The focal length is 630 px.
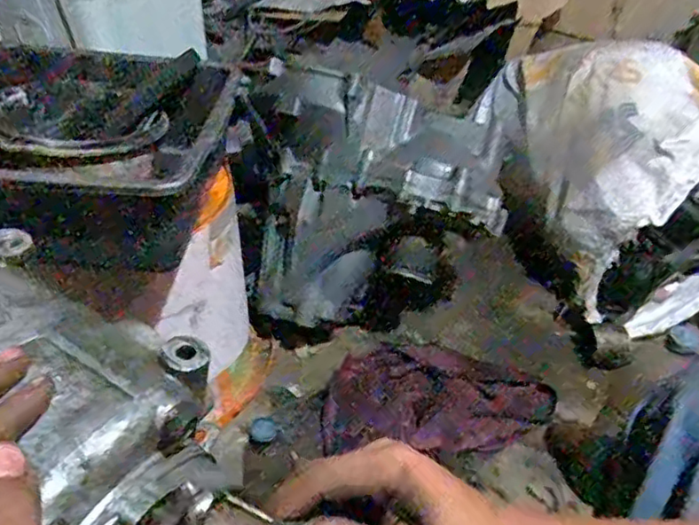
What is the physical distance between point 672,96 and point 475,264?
1.602 feet

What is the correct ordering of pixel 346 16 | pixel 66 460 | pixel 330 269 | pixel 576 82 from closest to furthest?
pixel 66 460
pixel 330 269
pixel 576 82
pixel 346 16

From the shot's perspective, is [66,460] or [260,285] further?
[260,285]

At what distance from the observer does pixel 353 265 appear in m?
1.008

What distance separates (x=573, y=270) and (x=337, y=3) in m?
0.703

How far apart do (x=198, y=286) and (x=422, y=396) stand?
0.403 meters

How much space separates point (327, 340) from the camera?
3.436ft

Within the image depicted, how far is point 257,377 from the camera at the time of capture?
3.300 ft

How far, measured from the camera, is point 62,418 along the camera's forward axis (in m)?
0.257

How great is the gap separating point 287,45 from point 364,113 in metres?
0.526

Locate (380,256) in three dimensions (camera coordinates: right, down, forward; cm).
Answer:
(5.0, -0.9, 99.7)

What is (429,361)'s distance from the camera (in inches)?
39.43

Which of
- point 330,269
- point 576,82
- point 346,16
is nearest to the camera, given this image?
point 330,269

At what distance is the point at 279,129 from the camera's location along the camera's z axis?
0.941 metres

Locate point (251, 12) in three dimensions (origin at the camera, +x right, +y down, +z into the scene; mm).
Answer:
(-205, -523, 1319)

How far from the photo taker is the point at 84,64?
2.501 ft

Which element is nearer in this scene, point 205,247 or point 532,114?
point 205,247

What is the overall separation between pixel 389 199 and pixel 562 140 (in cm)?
41.2

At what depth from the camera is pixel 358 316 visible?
103.3cm

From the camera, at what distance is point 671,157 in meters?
1.074

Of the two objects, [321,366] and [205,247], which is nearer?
[205,247]

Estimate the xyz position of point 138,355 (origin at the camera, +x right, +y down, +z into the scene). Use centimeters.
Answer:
(-9.6, 4.2, 28.8)

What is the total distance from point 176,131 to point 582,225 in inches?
27.60
